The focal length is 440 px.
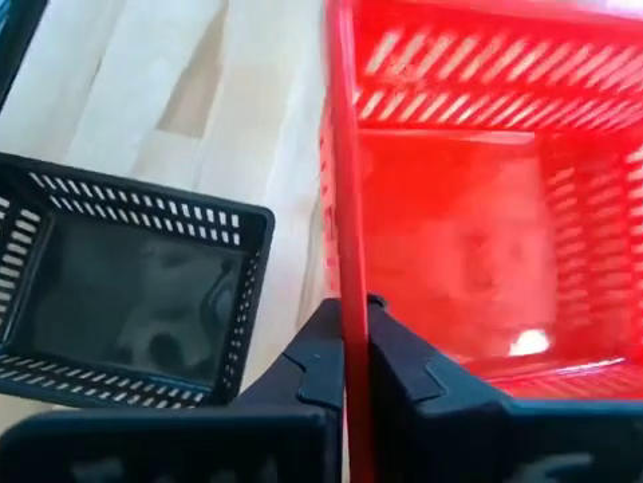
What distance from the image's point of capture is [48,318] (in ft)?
0.813

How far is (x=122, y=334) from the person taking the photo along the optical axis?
0.824 feet

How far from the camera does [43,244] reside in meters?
0.257

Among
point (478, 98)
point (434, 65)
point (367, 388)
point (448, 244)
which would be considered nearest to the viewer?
point (367, 388)

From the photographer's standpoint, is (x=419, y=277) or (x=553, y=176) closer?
(x=419, y=277)

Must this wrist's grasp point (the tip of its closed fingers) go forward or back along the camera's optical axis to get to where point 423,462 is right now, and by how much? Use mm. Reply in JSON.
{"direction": "back", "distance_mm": 51}

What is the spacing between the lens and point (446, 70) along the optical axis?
0.153 meters

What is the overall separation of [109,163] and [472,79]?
0.227 m

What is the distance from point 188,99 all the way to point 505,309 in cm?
23.9

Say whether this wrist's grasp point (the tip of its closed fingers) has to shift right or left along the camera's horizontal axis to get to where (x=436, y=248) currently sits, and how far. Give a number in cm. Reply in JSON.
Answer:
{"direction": "right", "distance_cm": 4.4}

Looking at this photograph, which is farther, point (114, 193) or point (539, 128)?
point (114, 193)

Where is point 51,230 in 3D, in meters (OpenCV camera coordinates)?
(-0.167, -0.007, 0.260)

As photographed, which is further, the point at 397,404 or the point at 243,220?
the point at 243,220

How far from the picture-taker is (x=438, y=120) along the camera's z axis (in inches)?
7.36

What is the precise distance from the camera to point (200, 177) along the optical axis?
283 millimetres

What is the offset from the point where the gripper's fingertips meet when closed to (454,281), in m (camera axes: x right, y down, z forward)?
(0.053, -0.001, 0.085)

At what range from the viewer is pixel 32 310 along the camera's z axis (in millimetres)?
248

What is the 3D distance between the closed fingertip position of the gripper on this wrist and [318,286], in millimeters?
166

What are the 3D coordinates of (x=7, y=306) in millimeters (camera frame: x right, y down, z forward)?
(-181, 37, 240)

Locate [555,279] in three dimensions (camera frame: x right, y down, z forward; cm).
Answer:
(11.1, 1.8, 21.0)

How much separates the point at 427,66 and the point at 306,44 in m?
0.196

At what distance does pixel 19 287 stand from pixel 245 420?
0.274 meters

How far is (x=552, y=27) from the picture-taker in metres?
0.137

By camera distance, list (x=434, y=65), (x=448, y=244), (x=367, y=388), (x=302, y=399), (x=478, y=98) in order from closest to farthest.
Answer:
(x=302, y=399), (x=367, y=388), (x=434, y=65), (x=478, y=98), (x=448, y=244)

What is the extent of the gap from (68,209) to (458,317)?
0.230 meters

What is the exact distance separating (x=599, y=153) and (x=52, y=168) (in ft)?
0.908

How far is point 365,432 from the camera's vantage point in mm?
82
